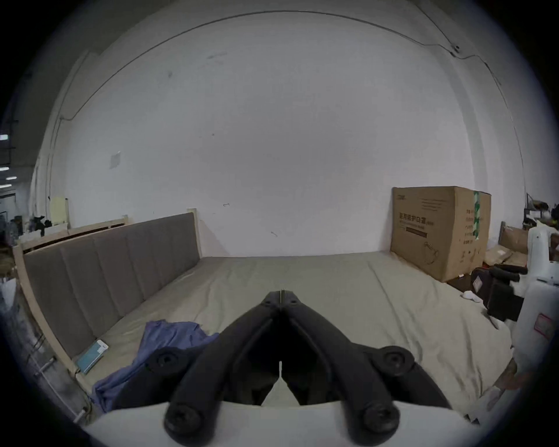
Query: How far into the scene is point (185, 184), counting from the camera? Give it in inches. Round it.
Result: 44 inches.
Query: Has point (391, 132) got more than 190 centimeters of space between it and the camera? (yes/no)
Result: No.
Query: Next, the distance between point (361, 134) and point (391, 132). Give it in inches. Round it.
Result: 11 inches.
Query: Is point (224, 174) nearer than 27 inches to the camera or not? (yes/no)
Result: No.
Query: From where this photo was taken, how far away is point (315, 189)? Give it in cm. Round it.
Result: 109 centimeters.
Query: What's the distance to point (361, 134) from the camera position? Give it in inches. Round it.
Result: 39 inches.
